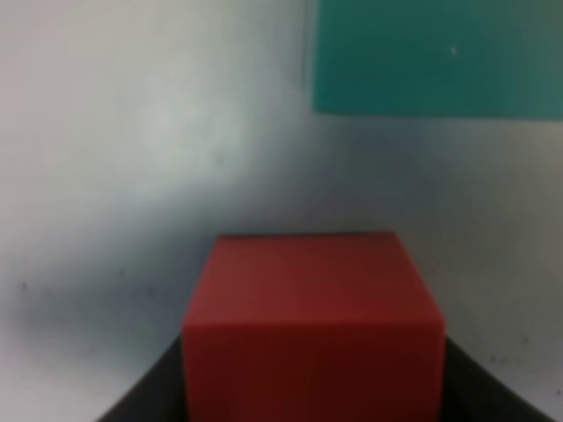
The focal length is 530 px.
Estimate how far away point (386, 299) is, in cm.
10.2
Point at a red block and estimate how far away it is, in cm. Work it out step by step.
Position in the image: (310, 325)
Edge pixels: (183, 327), (443, 327)
Apparent size = 443 - 183 = 260 px
Real size ≈ 4.6 cm
Depth = focal length * real size / apparent size = 530 * 4.6 / 260 = 9.4 cm
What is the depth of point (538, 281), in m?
0.128
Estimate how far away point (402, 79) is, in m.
0.111
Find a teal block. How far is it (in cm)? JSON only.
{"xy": [437, 57], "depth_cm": 11.0}
